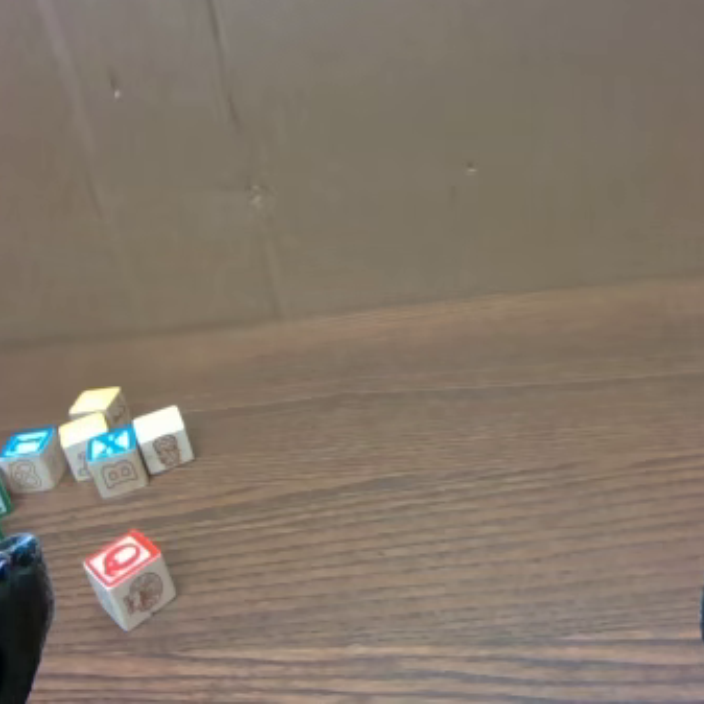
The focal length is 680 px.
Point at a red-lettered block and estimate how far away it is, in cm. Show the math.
Location: (124, 569)
Edge pixels: (109, 546), (153, 612)
Size in the image = sqrt((153 - 109)^2 + (612 - 546)^2) = 79 px
True size ≈ 4.0 cm
Distance from the camera = focal length * true size / size in the image = 680 * 4.0 / 79 = 34.4 cm
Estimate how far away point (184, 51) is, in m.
0.561
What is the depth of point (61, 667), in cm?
32.1
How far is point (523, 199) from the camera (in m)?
0.592
